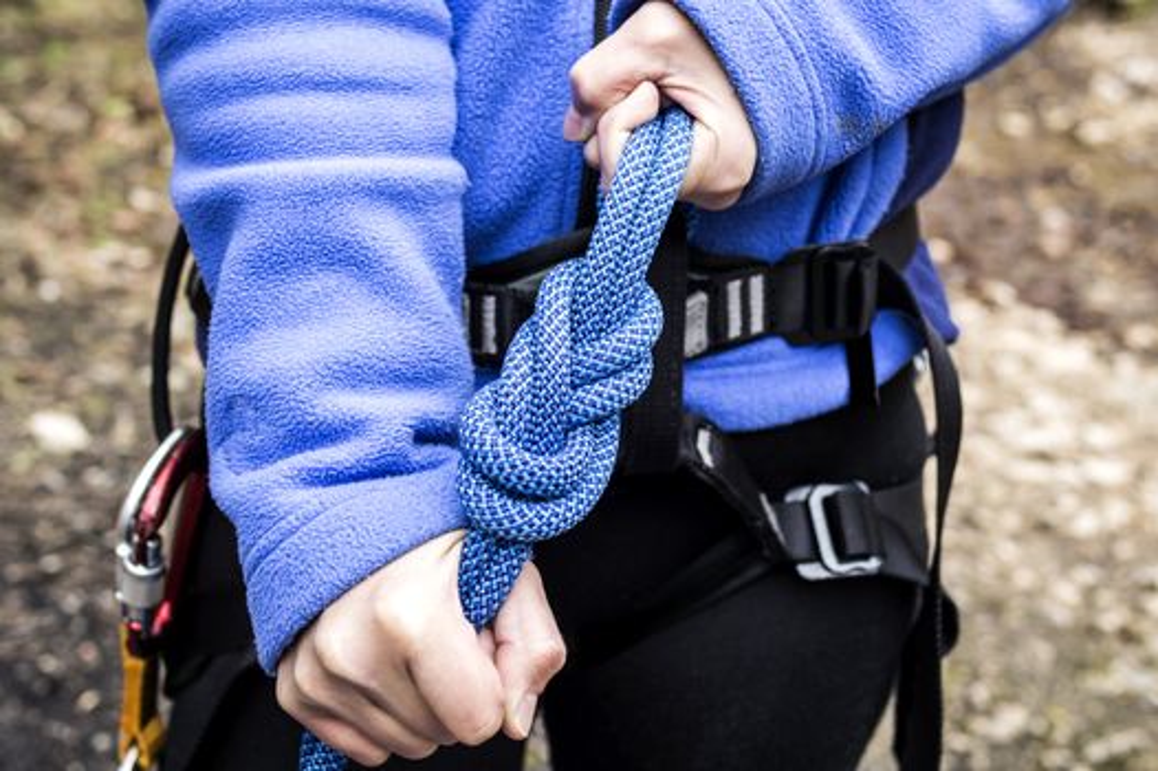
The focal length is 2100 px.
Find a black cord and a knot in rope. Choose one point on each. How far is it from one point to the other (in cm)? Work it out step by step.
Black cord: at (166, 335), depth ≈ 112.0 cm
Knot in rope: at (569, 379), depth ≈ 86.8 cm
Offset across the image ≈ 21.8 cm
Depth offset = 112.0 − 86.8 = 25.2 cm
Distance = √(offset across the image² + depth offset²) = √(21.8² + 25.2²) = 33.3 cm
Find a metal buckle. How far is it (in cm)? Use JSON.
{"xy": [824, 536], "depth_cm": 105.6}
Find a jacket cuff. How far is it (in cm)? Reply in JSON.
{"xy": [344, 551], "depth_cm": 85.4}
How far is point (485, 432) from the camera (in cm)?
85.9
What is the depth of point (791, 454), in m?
1.07
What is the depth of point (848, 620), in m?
1.09
